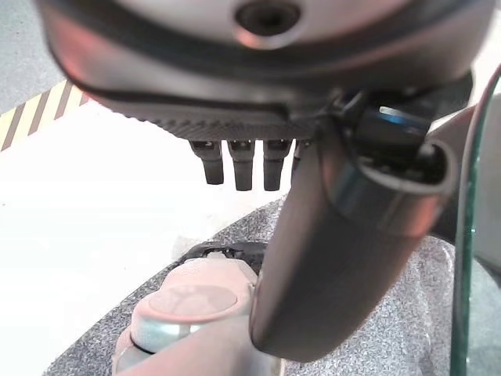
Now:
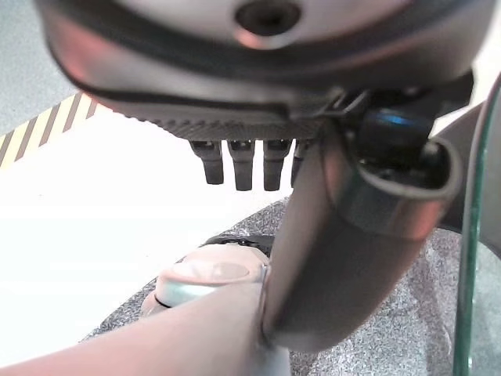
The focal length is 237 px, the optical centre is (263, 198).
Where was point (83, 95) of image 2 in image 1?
hidden
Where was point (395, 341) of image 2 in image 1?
[380, 343]
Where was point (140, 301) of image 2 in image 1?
[118, 318]
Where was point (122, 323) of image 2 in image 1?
[99, 342]
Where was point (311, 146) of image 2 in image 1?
on the gripper
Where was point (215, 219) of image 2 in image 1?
[198, 227]
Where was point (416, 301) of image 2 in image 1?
[398, 303]
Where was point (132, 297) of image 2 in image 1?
[109, 313]
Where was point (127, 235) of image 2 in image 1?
[102, 246]
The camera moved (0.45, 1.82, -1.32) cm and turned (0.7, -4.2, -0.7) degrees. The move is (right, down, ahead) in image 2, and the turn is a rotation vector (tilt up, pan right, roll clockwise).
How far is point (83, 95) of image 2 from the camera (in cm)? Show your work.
Match in image 1: hidden, so can't triangulate
Depth ≈ 57.0 cm
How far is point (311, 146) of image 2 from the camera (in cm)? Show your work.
Match in image 1: it moves with the camera, so can't triangulate
Depth ≈ 7.7 cm
